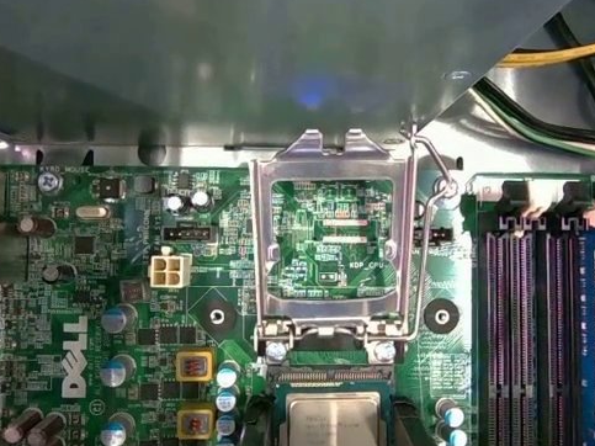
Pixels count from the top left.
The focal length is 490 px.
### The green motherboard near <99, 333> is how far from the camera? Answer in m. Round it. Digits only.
0.16

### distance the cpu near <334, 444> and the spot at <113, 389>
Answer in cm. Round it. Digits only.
7

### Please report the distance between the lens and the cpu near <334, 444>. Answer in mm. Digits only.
150

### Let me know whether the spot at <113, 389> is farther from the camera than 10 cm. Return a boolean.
True

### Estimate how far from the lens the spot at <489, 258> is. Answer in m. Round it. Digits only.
0.16

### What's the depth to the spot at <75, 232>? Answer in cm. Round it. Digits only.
16

